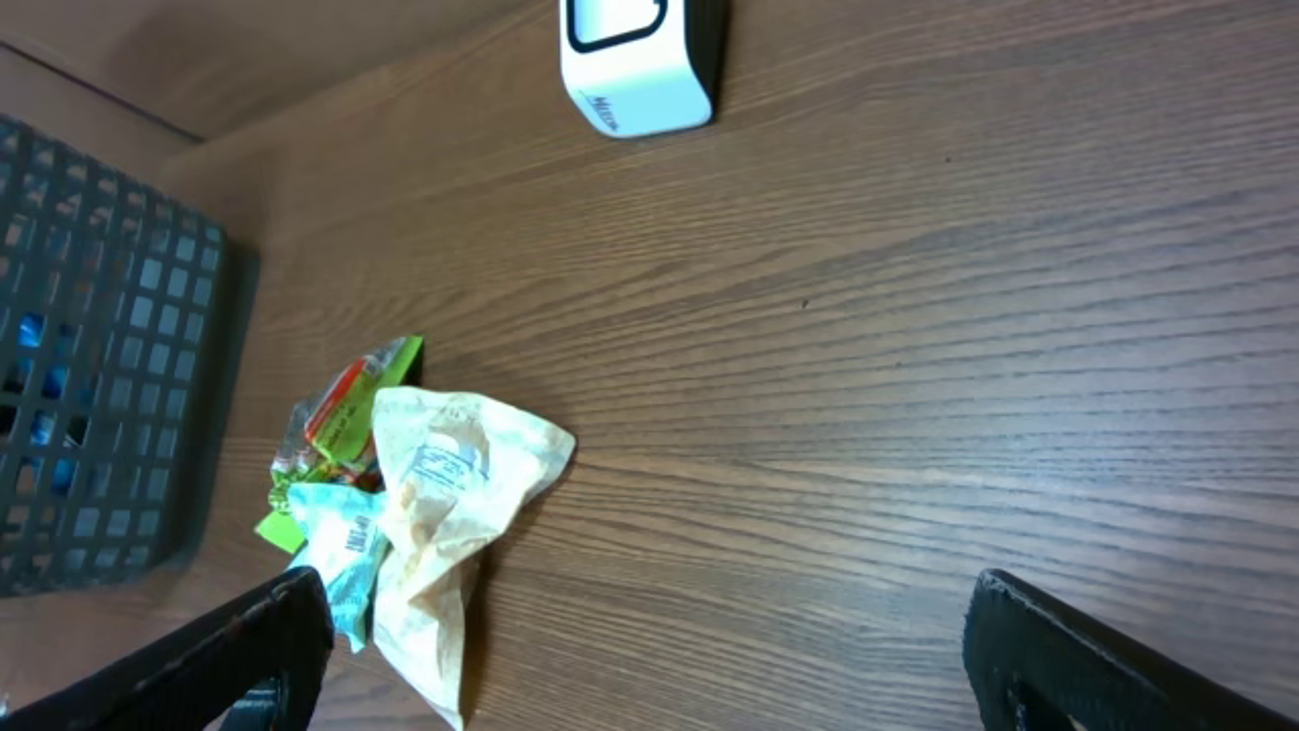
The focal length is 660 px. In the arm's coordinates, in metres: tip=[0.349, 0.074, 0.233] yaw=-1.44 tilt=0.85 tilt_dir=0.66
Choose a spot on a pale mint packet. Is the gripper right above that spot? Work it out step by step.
Pale mint packet: pixel (335, 510)
Where the gripper would land: (913, 569)
Gap right in the picture: about -0.345 m
Gap up in the picture: about 0.032 m
Picture right, in the arm's axes = (cos(yaw), sin(yaw)) = (cos(-1.44), sin(-1.44)) = (0.130, -0.991)
Picture up, in the arm's axes = (-sin(yaw), cos(yaw)) = (0.991, 0.130)
Move = gap right * picture right + gap up * picture up = -0.345 * (0.130, -0.991) + 0.032 * (0.991, 0.130) = (-0.013, 0.346) m
Goal = tip + move = (0.349, 0.074) + (-0.013, 0.346) = (0.336, 0.420) m
Distance to move = sqrt((-0.013)^2 + 0.346^2) = 0.346 m
Lined up (within 0.02 m)? 0.346 >= 0.02, so no
